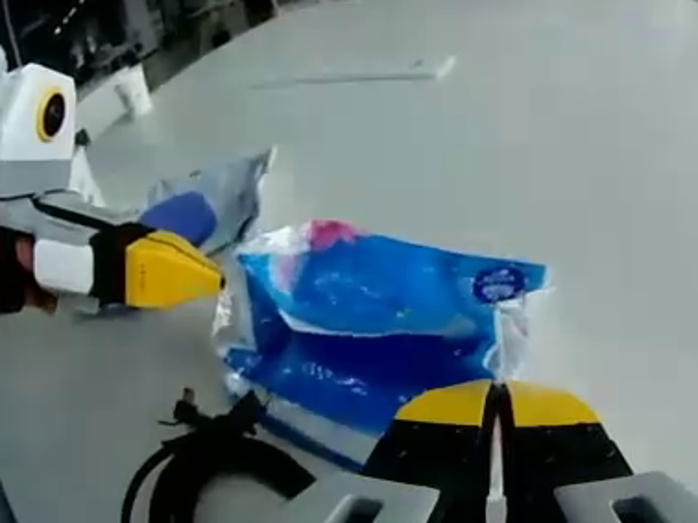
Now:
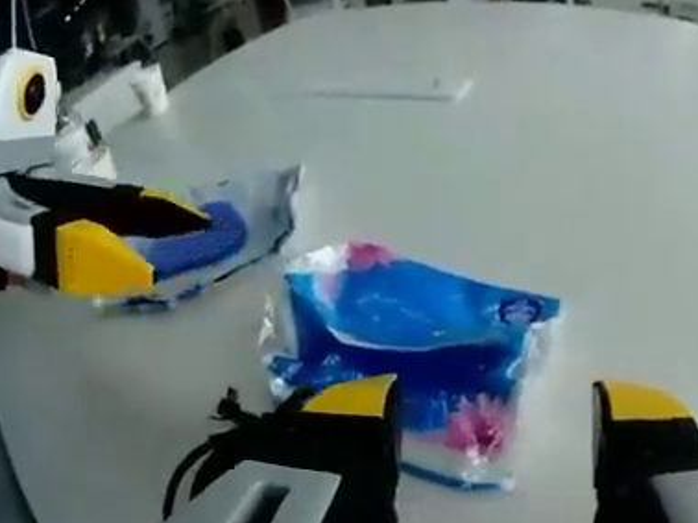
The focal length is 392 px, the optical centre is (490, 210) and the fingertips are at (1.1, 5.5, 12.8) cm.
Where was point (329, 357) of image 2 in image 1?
[289, 347]
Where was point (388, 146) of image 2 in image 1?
[364, 125]
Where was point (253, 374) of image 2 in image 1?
[211, 370]
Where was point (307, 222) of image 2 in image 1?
[273, 205]
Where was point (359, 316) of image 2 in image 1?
[315, 299]
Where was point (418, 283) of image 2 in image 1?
[385, 259]
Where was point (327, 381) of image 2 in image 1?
[287, 374]
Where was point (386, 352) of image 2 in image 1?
[340, 337]
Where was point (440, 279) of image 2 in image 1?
[410, 253]
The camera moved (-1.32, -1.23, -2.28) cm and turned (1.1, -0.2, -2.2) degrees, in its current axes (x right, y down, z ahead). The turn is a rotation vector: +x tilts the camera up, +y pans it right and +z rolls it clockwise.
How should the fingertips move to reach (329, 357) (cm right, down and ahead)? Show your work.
Same point in image 1: (289, 347)
Lens distortion: too large to triangulate
Depth by eye: about 17.0 cm
Right of the camera: about -7.9 cm
Down from the camera: about 7.2 cm
From the fingertips = (right, down, depth) - fingertips = (-7.9, 7.2, 17.0) - (1.1, 5.5, 12.8) = (-9.0, 1.7, 4.2) cm
Would the fingertips close on that exact spot? no
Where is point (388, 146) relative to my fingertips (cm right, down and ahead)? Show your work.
Same point in image 1: (364, 125)
Lens distortion: too large to triangulate
Depth by eye: about 34.6 cm
Right of the camera: about -9.3 cm
Down from the camera: about -5.8 cm
From the fingertips = (right, down, depth) - fingertips = (-9.3, -5.8, 34.6) - (1.1, 5.5, 12.8) = (-10.4, -11.3, 21.8) cm
Would the fingertips close on that exact spot? no
